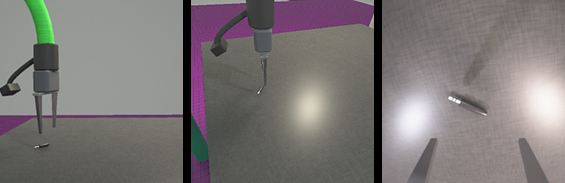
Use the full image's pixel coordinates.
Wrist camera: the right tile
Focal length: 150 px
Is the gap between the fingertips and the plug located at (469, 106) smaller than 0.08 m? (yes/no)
Yes
